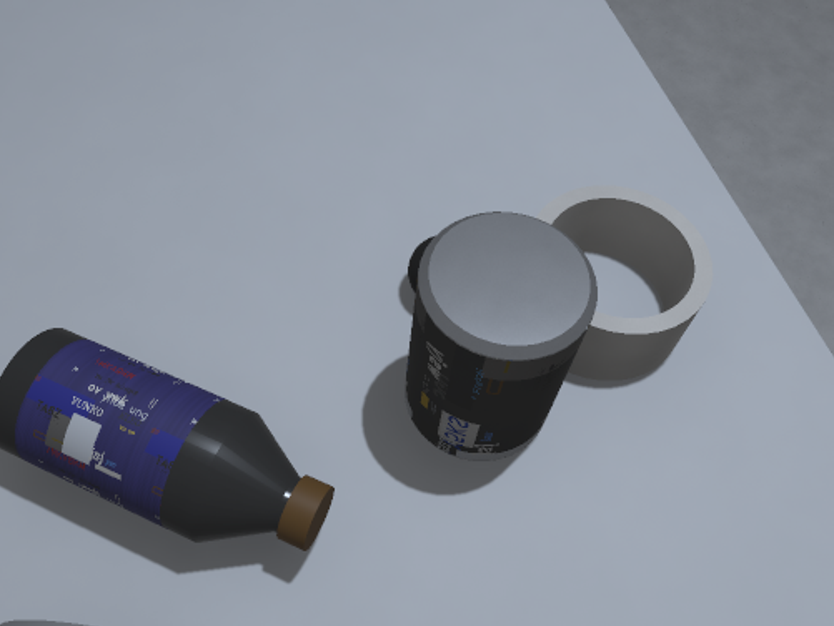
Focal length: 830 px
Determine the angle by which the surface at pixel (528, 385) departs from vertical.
0 degrees
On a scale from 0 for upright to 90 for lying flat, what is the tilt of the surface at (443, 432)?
0 degrees
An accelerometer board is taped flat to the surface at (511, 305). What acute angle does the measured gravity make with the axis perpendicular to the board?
0 degrees
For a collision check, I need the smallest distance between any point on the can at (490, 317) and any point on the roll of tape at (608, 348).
0.3 in
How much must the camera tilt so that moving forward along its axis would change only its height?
33 degrees
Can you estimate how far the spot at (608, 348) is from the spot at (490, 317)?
4.4 in
